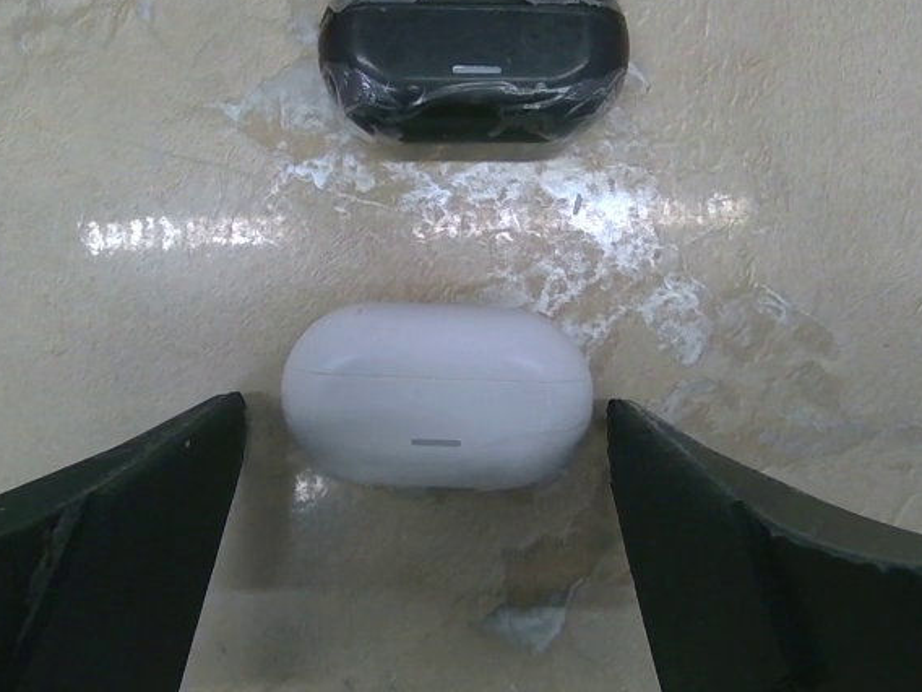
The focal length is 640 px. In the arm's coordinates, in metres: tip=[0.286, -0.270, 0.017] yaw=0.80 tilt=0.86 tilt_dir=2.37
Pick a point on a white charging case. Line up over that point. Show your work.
White charging case: pixel (437, 393)
Spot straight below the gripper: (423, 411)
Gap right in the image ≈ 0.003 m
Gap up in the image ≈ 0.007 m
Image right, in the arm's axes = (cos(yaw), sin(yaw)) = (cos(0.80), sin(0.80)) = (0.697, 0.717)
Image up, in the arm's axes = (-sin(yaw), cos(yaw)) = (-0.717, 0.697)
Move = gap right * image right + gap up * image up = 0.003 * (0.697, 0.717) + 0.007 * (-0.717, 0.697) = (-0.003, 0.007) m
New position = tip + move = (0.286, -0.270) + (-0.003, 0.007) = (0.283, -0.263) m
Distance to move = sqrt((-0.003)^2 + 0.007^2) = 0.008 m
Lined up to begin with (within 0.02 m)? 0.008 < 0.02, so yes
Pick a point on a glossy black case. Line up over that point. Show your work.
Glossy black case: pixel (474, 46)
Spot straight below the gripper: (423, 411)
Gap right in the image ≈ 0.010 m
Gap up in the image ≈ 0.076 m
Image right, in the arm's axes = (cos(yaw), sin(yaw)) = (cos(0.80), sin(0.80)) = (0.697, 0.717)
Image up, in the arm's axes = (-sin(yaw), cos(yaw)) = (-0.717, 0.697)
Move = gap right * image right + gap up * image up = 0.010 * (0.697, 0.717) + 0.076 * (-0.717, 0.697) = (-0.048, 0.060) m
New position = tip + move = (0.286, -0.270) + (-0.048, 0.060) = (0.238, -0.210) m
Distance to move = sqrt((-0.048)^2 + 0.060^2) = 0.077 m
Lined up to begin with (within 0.02 m)? 0.077 >= 0.02, so no
